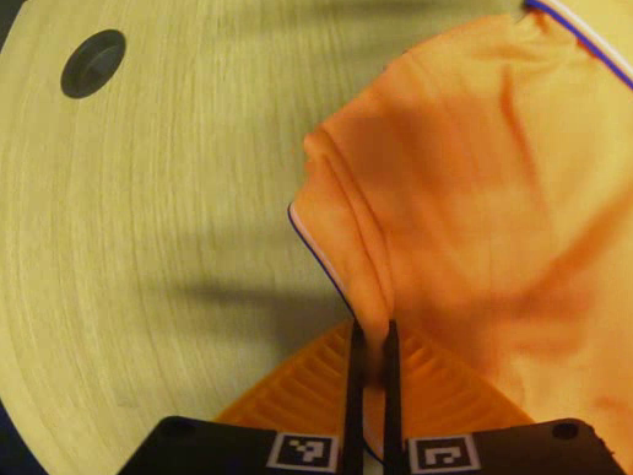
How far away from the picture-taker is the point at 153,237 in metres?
0.191

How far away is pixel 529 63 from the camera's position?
0.151m

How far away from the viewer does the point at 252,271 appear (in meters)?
0.176

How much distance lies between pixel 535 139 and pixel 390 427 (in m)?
0.144

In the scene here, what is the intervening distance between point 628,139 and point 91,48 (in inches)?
13.57

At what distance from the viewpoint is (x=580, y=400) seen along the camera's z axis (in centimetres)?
13.3

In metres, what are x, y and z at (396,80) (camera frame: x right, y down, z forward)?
(0.036, -0.083, 0.166)

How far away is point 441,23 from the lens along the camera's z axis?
0.168m

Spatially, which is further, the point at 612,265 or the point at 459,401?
the point at 612,265

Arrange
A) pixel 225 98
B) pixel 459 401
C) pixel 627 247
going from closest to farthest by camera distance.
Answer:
pixel 459 401
pixel 627 247
pixel 225 98

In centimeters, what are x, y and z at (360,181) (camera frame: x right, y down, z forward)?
(1.8, -2.7, 16.5)

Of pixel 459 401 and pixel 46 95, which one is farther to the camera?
pixel 46 95

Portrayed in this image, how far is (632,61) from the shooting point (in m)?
0.133

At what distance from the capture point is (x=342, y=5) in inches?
7.20

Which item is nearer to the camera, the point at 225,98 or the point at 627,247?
the point at 627,247

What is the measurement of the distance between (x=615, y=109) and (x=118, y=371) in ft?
0.993

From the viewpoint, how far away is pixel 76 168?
210mm

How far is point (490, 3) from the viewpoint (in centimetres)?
16.2

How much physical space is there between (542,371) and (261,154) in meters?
0.171

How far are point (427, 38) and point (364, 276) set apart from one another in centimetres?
13.5

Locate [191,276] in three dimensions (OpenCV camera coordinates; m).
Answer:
(-0.060, 0.023, 0.183)

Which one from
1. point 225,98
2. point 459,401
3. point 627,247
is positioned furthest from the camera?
point 225,98

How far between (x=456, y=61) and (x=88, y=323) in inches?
10.02
